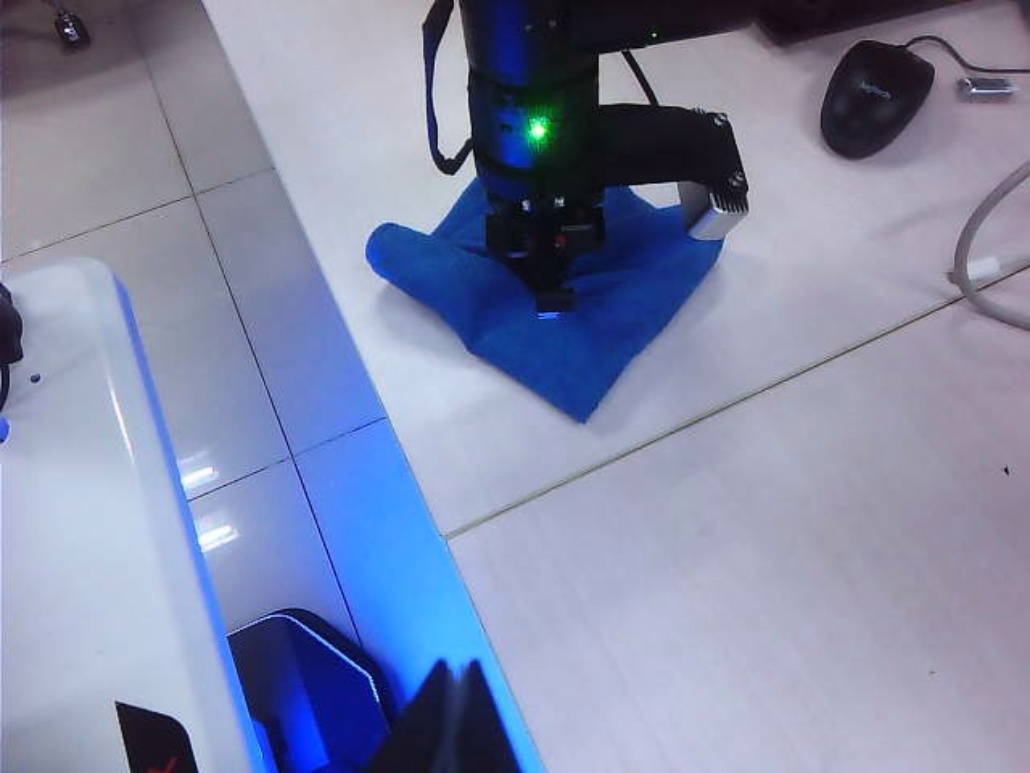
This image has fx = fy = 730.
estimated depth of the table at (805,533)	0.383 metres.
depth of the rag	0.421 metres.
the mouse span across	0.064 metres.
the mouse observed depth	0.483 metres.
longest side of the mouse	0.093 metres.
